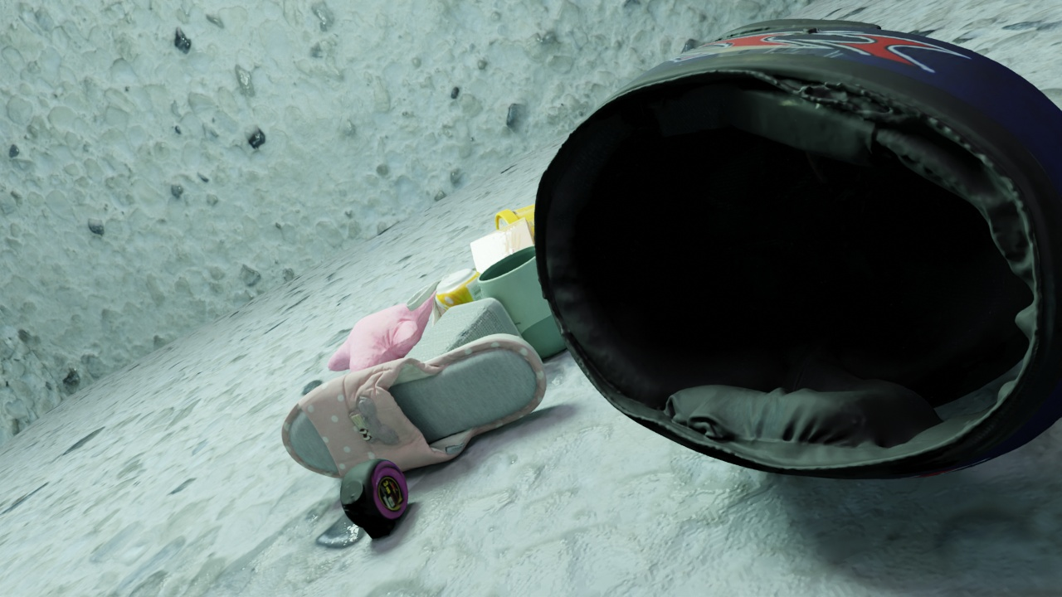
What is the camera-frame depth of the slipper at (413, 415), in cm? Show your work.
Opposite edges: (283, 445), (545, 376)
Real span parallel to the image plane ≈ 25.3 cm
Apparent span = √((545 − 283)² + (445 − 376)²) = 271 px
Focal length ≈ 760 px
Distance from the camera = focal length × real span / apparent span = 760 × 25.3 / 271 = 71.0 cm
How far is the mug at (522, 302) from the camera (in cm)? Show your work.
Opposite edges: (512, 253), (546, 358)
Real span parallel to the image plane ≈ 12.2 cm
Apparent span = √((546 − 512)² + (358 − 253)²) = 110 px
Distance from the camera = focal length × real span / apparent span = 760 × 12.2 / 110 = 84.3 cm
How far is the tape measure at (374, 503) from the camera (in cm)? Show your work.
Opposite edges: (374, 459), (374, 539)
Real span parallel to the image plane ≈ 6.8 cm
Apparent span = 539 − 459 = 80 px
Distance from the camera = focal length × real span / apparent span = 760 × 6.8 / 80 = 64.6 cm
